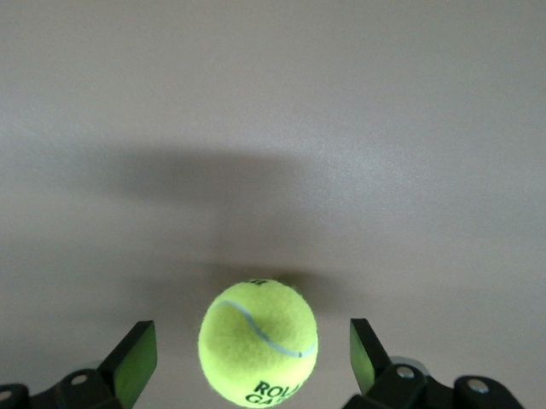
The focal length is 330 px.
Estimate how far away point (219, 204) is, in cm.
21.2
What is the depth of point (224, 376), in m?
0.165
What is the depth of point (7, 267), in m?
0.215
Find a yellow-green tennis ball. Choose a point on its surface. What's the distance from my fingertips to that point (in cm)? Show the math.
Where the fingertips would meet: pixel (253, 325), depth: about 16.4 cm
Yellow-green tennis ball: pixel (258, 340), depth: about 16.4 cm
Forward = object depth - fingertip depth = 16.4 - 16.4 = 0.0 cm
Right of the fingertips: about 0.3 cm
Down from the fingertips: about 0.7 cm
Total distance = sqrt(forward^2 + right^2 + down^2) = sqrt(0.0^2 + 0.3^2 + 0.7^2) = 0.8 cm
